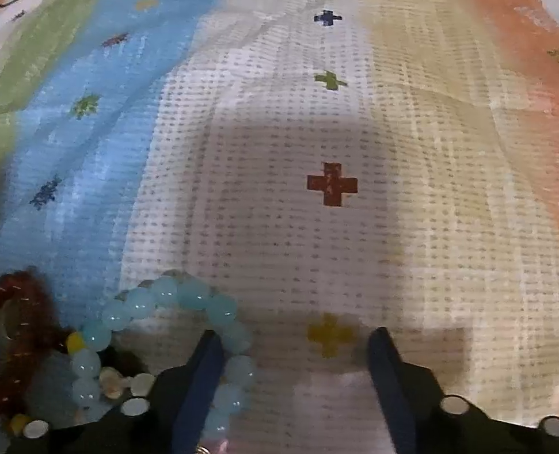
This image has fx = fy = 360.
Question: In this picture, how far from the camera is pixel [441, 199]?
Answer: Its depth is about 13.5 centimeters.

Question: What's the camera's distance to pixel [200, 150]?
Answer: 15.1 centimeters, roughly.

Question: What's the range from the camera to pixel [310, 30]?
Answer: Somewhere near 18.0 centimeters.

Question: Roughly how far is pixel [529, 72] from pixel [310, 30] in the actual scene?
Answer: My estimate is 14.1 centimeters.

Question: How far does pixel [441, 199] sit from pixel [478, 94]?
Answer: approx 7.7 centimeters

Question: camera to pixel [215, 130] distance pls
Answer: Estimated at 15.5 centimeters.

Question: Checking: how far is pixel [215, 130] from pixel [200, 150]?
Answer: Around 1.2 centimeters.

